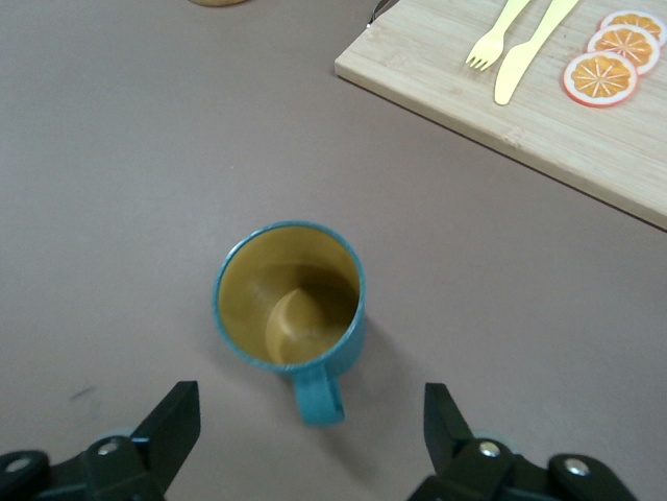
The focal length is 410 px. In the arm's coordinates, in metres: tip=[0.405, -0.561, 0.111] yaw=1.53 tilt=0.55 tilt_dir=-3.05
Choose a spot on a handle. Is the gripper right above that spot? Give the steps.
Handle: pixel (316, 388)
Going straight down, the gripper lands at: (324, 416)
Offset right in the picture ≈ -0.003 m
Offset up in the picture ≈ 0.012 m
Picture right, in the arm's axes = (cos(yaw), sin(yaw)) = (cos(1.53), sin(1.53)) = (0.041, 0.999)
Picture up, in the arm's axes = (-sin(yaw), cos(yaw)) = (-0.999, 0.041)
Move = offset right × picture right + offset up × picture up = -0.003 × (0.041, 0.999) + 0.012 × (-0.999, 0.041) = (-0.012, -0.003) m
New position = tip + move = (0.405, -0.561) + (-0.012, -0.003) = (0.393, -0.564) m
Distance to move = √((-0.012)² + (-0.003)²) = 0.012 m
Lined up (within 0.02 m)? 0.012 < 0.02, so yes
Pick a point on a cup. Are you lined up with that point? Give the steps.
Cup: pixel (290, 284)
Going straight down, the gripper lands at: (324, 416)
Offset right in the picture ≈ -0.033 m
Offset up in the picture ≈ 0.097 m
Picture right, in the arm's axes = (cos(yaw), sin(yaw)) = (cos(1.53), sin(1.53)) = (0.041, 0.999)
Picture up, in the arm's axes = (-sin(yaw), cos(yaw)) = (-0.999, 0.041)
Move = offset right × picture right + offset up × picture up = -0.033 × (0.041, 0.999) + 0.097 × (-0.999, 0.041) = (-0.098, -0.029) m
New position = tip + move = (0.405, -0.561) + (-0.098, -0.029) = (0.307, -0.590) m
Distance to move = √((-0.098)² + (-0.029)²) = 0.102 m
Lined up (within 0.02 m)? 0.102 ≥ 0.02, so no
